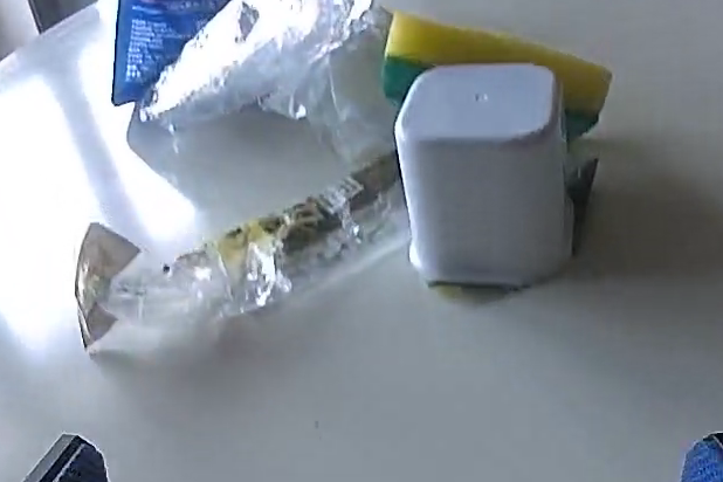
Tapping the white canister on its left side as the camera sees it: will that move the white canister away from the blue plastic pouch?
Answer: Yes
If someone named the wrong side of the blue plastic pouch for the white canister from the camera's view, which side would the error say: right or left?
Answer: Left
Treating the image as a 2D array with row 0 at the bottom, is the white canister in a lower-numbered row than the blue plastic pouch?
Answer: Yes
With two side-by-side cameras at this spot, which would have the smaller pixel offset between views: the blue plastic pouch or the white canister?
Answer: The blue plastic pouch
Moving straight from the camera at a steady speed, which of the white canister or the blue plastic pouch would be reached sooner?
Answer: The white canister
